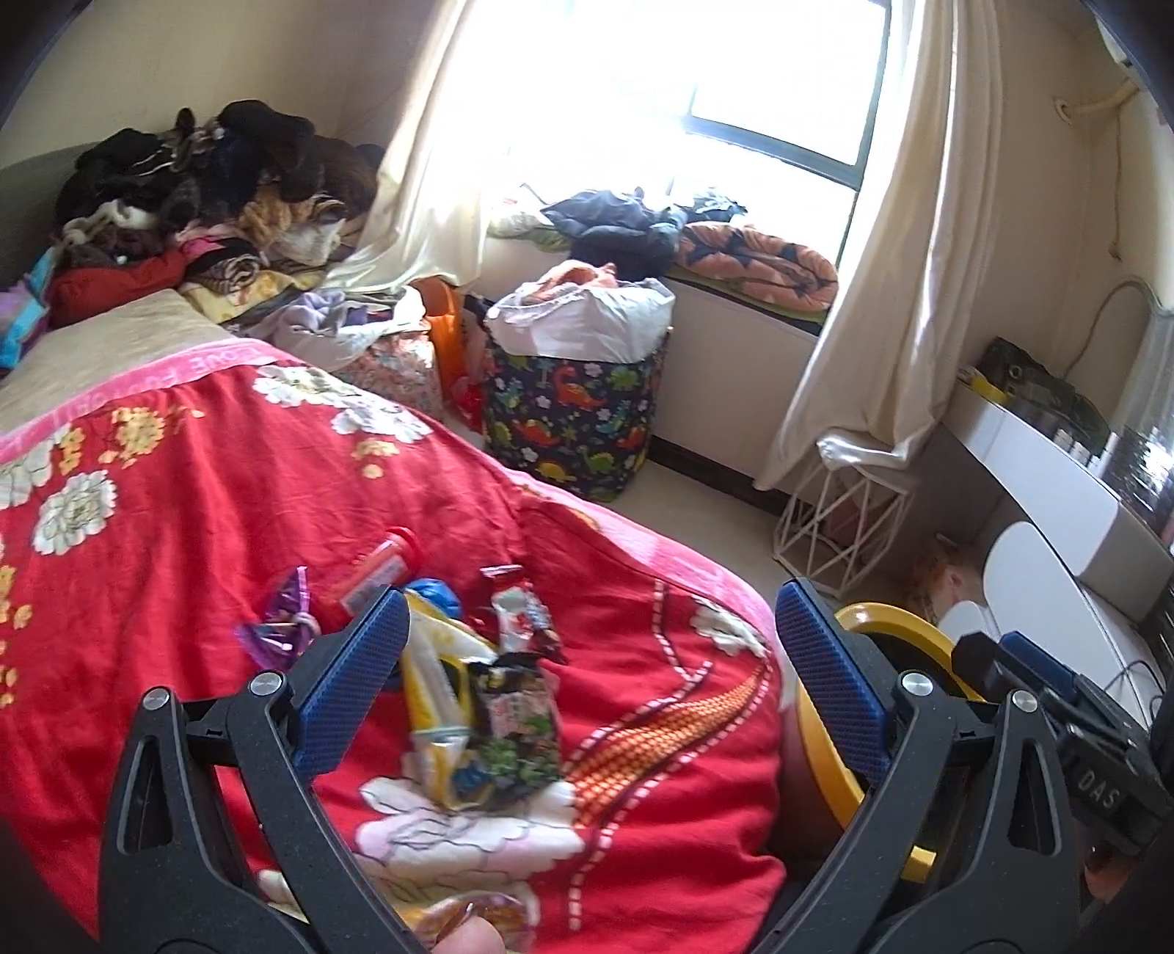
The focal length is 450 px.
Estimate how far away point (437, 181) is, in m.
1.355
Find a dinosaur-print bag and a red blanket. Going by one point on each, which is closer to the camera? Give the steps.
Dinosaur-print bag: at (564, 422), depth ≈ 120.5 cm
Red blanket: at (670, 829), depth ≈ 17.1 cm
Depths: 17.1 < 120.5
Answer: red blanket
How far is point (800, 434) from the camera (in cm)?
121.4
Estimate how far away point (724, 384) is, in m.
1.439
